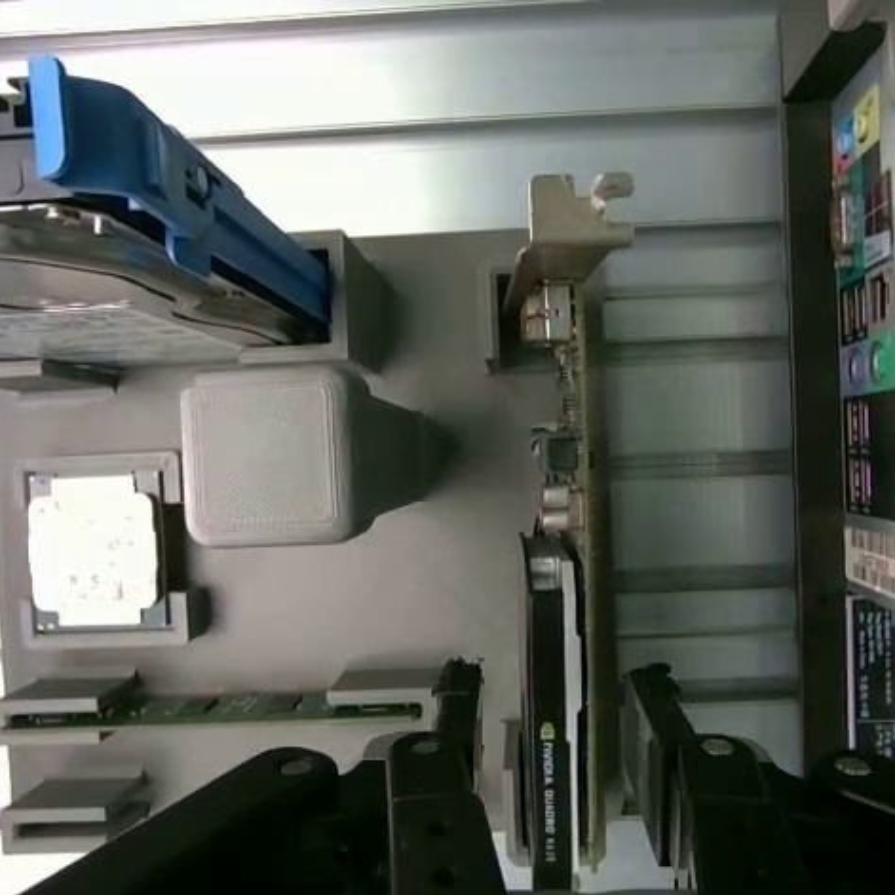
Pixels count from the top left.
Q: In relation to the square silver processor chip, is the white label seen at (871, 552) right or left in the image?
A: Right
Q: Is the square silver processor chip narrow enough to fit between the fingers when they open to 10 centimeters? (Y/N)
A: Y
